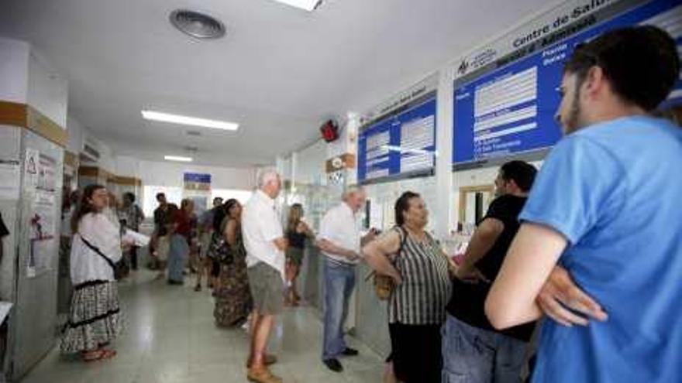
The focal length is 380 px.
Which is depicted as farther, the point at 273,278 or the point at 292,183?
the point at 292,183

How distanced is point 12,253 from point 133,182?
285 inches

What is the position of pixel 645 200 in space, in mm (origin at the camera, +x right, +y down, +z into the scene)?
(499, 14, 617)

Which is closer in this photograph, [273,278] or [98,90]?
[273,278]

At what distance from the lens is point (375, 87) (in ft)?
11.6

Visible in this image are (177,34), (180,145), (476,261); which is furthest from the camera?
(180,145)

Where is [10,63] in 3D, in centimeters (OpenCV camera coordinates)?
(-240, -93, 274)

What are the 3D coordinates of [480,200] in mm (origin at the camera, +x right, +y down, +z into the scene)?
(945, 58, 2541)

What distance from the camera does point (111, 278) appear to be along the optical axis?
305 cm

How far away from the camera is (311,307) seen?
4.92 m

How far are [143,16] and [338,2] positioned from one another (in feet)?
4.07

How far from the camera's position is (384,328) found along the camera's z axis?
324 centimetres

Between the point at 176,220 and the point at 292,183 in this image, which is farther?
the point at 292,183

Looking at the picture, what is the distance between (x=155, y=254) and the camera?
686cm

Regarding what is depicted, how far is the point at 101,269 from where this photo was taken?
297cm

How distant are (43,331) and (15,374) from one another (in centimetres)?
51

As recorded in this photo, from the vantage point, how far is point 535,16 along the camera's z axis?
2211 mm

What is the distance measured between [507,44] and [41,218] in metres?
3.69

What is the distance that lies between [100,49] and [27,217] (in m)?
1.37

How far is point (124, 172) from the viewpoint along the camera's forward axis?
9.21 metres

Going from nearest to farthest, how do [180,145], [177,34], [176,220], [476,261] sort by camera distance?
1. [476,261]
2. [177,34]
3. [176,220]
4. [180,145]

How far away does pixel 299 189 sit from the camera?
22.4 ft

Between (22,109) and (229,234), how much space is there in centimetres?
190
